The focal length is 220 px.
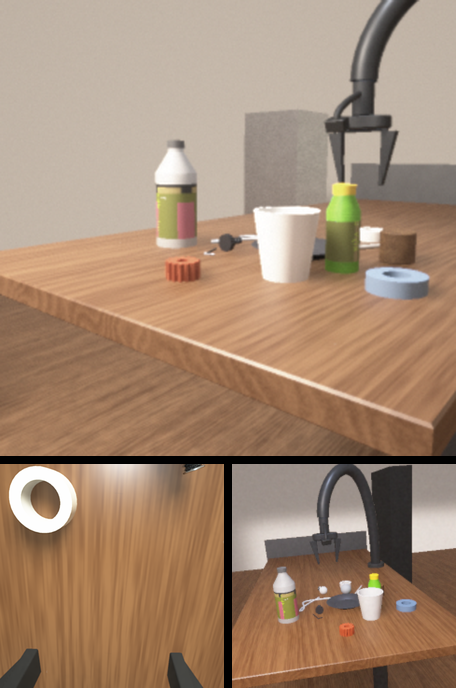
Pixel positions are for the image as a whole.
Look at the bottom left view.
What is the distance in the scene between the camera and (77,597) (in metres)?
0.223

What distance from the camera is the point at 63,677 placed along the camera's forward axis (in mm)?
263

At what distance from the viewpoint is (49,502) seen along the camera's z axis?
0.628 feet

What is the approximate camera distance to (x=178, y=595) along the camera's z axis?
0.704ft

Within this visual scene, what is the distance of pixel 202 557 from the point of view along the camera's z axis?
0.199 m

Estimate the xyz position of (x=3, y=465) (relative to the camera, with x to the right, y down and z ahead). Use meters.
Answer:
(-0.090, -0.092, 0.183)

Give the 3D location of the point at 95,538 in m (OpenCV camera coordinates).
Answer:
(-0.015, -0.035, 0.200)

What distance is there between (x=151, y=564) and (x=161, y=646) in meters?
0.097

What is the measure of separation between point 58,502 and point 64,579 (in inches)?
2.85

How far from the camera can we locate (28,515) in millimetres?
178

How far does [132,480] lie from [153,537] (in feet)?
0.171

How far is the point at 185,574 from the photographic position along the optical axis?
206 mm

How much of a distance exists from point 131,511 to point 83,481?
0.156 ft

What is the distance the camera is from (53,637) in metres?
0.242

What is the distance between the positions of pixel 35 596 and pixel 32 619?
28 millimetres

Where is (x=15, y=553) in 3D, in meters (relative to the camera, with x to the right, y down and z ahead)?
(-0.092, -0.022, 0.210)

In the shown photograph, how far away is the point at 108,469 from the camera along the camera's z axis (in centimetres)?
17.9
